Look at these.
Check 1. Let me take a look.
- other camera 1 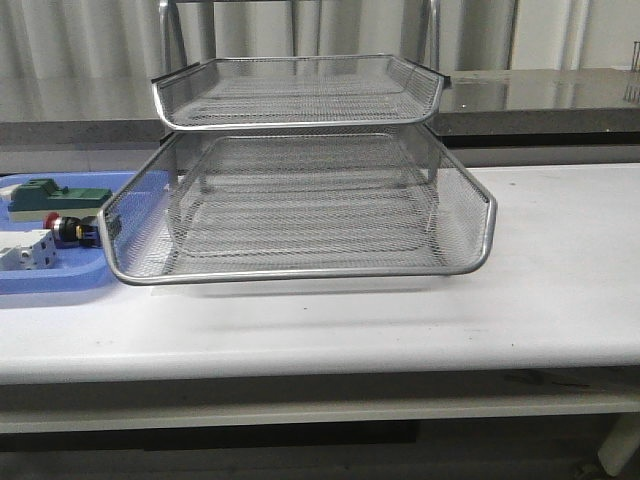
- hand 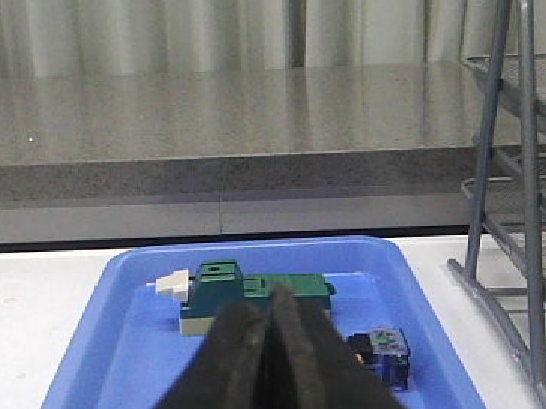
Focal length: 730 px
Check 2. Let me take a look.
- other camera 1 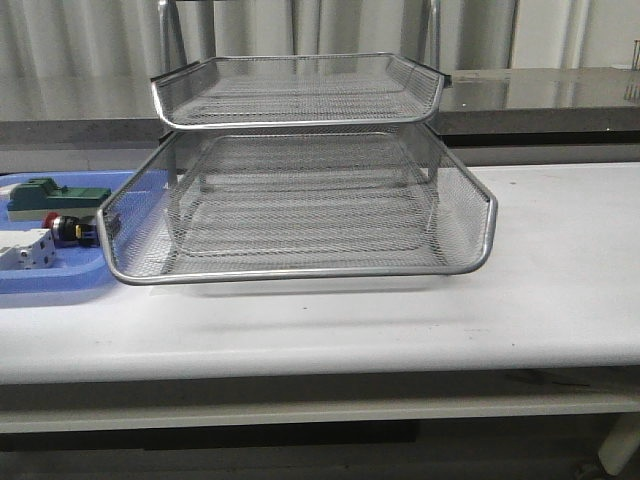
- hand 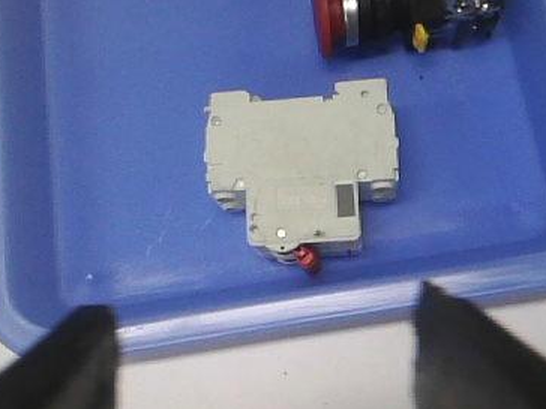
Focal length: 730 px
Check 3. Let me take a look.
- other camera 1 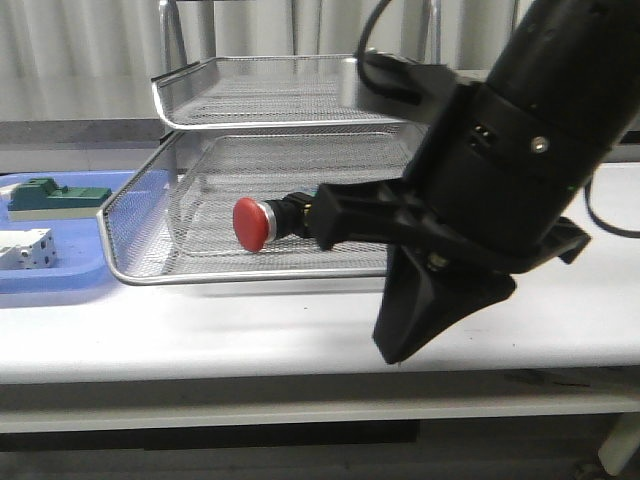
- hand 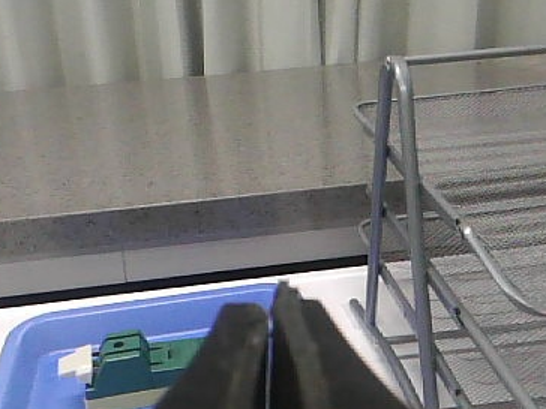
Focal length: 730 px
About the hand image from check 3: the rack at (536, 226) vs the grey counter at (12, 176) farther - the grey counter
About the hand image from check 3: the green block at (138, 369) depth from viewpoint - 568 millimetres
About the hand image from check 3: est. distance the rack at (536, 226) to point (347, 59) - 837 millimetres
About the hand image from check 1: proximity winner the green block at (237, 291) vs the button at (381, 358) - the button
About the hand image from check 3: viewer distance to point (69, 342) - 659 millimetres
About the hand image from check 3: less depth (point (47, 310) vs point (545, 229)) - point (545, 229)
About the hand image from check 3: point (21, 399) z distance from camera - 586 millimetres
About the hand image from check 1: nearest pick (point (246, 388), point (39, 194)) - point (246, 388)
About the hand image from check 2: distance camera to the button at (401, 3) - 310 millimetres
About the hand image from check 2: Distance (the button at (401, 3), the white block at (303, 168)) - 85 millimetres
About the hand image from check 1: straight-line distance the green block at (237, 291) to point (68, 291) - 190 millimetres
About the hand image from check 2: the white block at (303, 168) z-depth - 289 millimetres
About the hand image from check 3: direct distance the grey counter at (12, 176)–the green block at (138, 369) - 370 millimetres
